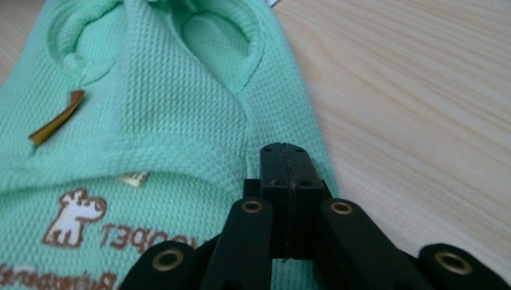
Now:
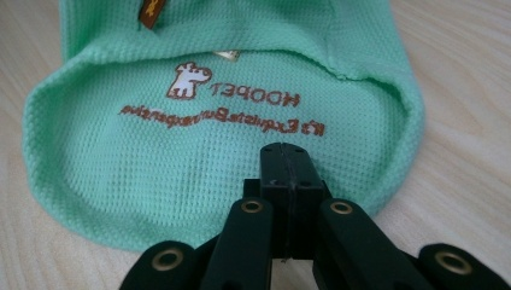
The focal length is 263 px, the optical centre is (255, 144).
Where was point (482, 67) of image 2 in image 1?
[326, 28]
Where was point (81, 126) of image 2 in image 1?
out of view
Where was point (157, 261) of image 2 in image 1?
on the gripper
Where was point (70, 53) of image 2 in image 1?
out of view
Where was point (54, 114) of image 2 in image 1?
out of view
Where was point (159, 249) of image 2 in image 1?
on the gripper
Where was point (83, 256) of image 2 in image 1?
out of view
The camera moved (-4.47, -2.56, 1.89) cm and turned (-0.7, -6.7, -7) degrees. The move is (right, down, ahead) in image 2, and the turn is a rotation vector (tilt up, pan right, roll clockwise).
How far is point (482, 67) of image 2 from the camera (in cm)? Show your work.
Match in image 1: (326, 28)
Lens distortion: small
Without the rotation = (326, 28) rotated by (0.7, 6.7, 7) degrees = (375, 31)
Parallax in x = 375 - 482 = -107 px
Pixels from centre = 375 - 255 = 120 px
Depth = (focal length * move right - pixels from centre * move ahead) / parallax = (263 * (-4.47) - 120 * 1.89) / (-107) = (-1175.61 - 226.8) / (-107) = -1402.41 / (-107) = 13.1 cm
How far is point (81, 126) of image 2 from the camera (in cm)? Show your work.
Match in image 1: out of view, so can't triangulate
Depth by eye: about 11.4 cm
